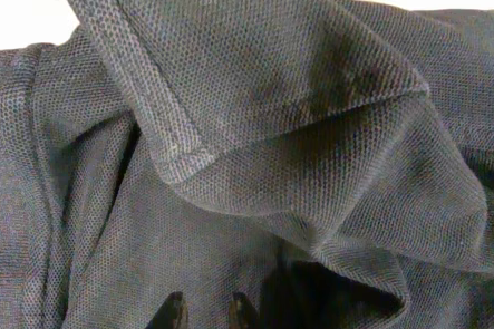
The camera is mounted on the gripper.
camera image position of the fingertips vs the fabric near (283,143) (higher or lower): Lower.
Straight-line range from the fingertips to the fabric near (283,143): 2 in.
